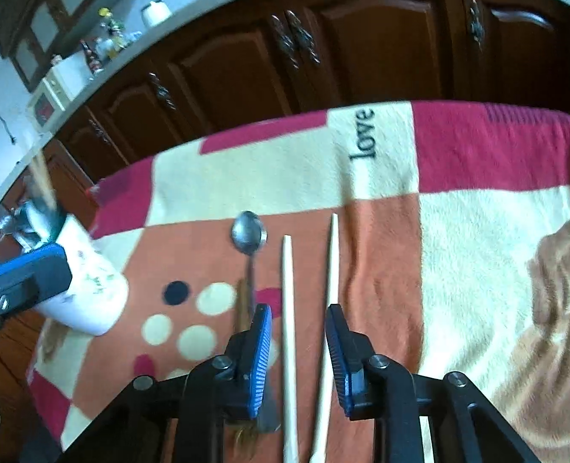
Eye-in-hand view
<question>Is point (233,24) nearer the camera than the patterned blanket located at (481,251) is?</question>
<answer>No</answer>
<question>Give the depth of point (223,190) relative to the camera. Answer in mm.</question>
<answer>I'd estimate 286 millimeters.</answer>
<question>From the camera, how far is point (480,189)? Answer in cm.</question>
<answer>Looks like 17 centimeters.</answer>
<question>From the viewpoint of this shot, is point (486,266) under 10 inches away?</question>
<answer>Yes</answer>
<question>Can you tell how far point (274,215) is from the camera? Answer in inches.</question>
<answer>It's 10 inches away.</answer>
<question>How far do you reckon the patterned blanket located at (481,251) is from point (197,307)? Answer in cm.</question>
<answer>The distance is about 24 centimeters.</answer>
